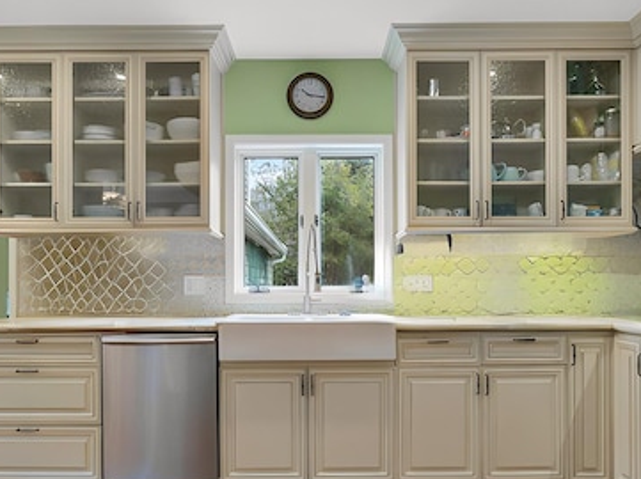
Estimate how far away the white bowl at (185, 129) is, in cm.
317.6
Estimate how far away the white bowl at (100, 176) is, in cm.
316.6
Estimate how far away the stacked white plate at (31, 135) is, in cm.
317.4
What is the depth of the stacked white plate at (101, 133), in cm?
316.6
